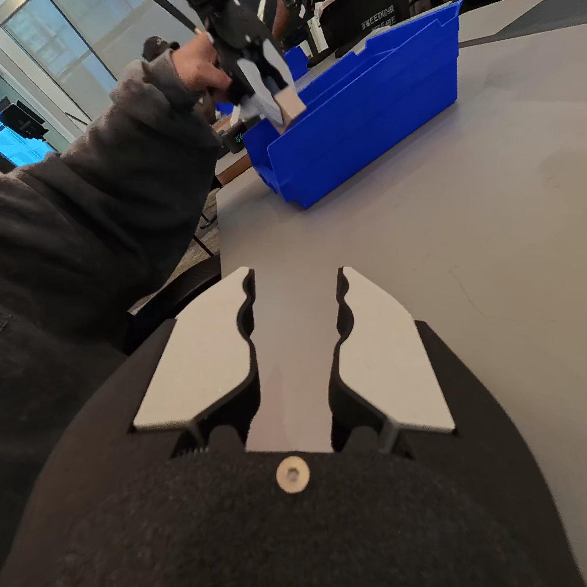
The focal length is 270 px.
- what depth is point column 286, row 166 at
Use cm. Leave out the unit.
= 35
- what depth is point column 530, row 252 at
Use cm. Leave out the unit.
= 18
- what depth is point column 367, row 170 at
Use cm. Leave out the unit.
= 38
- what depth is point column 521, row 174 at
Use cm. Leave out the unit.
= 23
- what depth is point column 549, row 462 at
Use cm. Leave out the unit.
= 12
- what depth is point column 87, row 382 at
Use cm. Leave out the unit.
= 31
